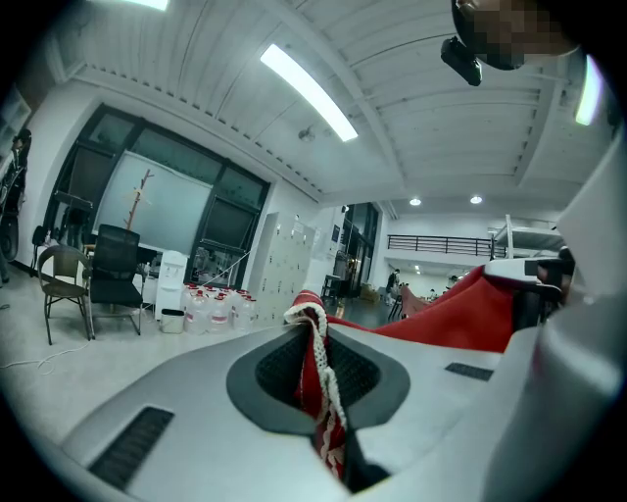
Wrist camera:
[INFO] distance the surface at (339,198) to the surface at (296,191): 96 cm
[INFO] deeper object, the surface at (339,198) vs the surface at (300,121): the surface at (339,198)
[INFO] range to the surface at (277,164): 252 cm
[INFO] point-to-point distance the surface at (341,312)–the surface at (277,164): 337 cm
[INFO] larger camera distance the surface at (409,125) or the surface at (341,312): the surface at (341,312)
[INFO] depth of the surface at (301,168): 264 cm
[INFO] camera depth of the surface at (296,191): 302 cm
[INFO] the surface at (409,125) ↔ the surface at (300,121) distance: 139 cm
